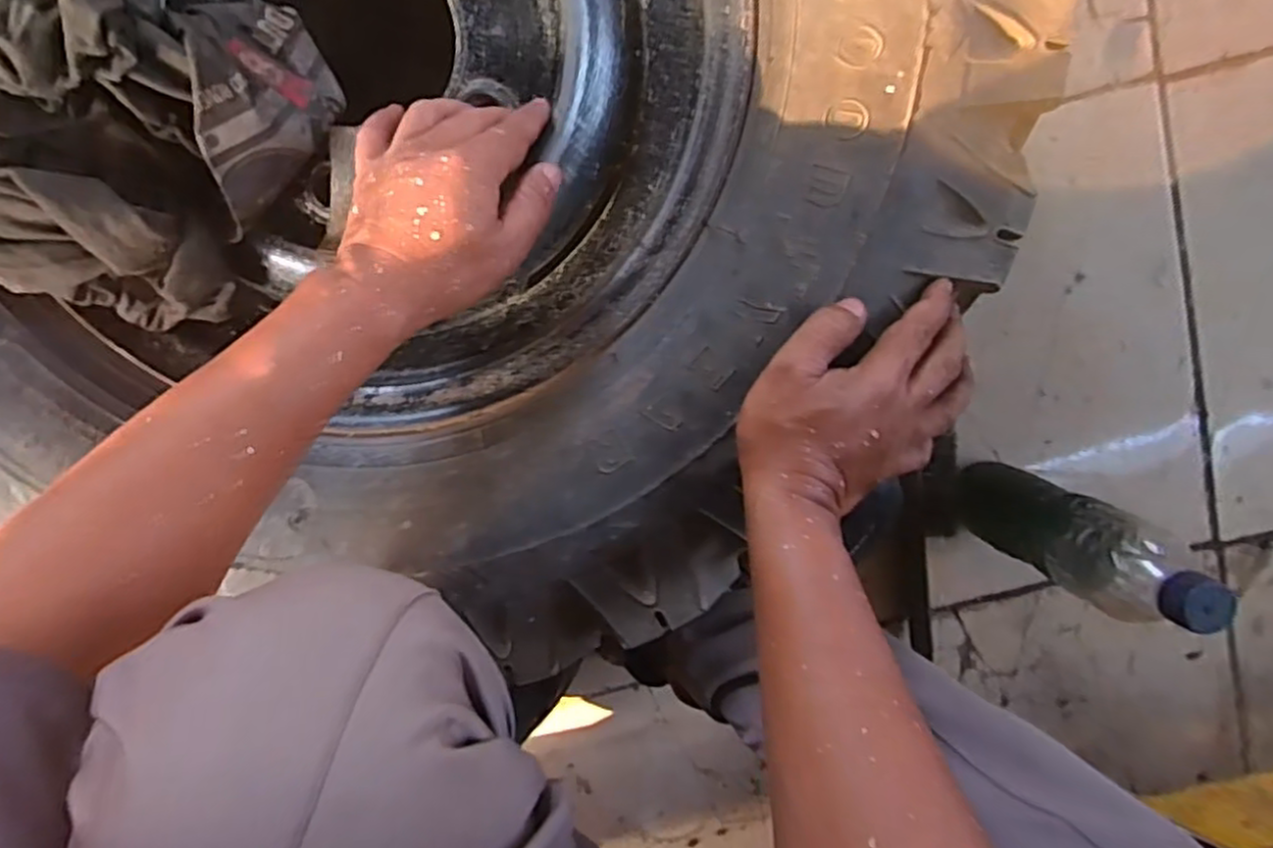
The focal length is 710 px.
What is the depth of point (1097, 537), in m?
0.463
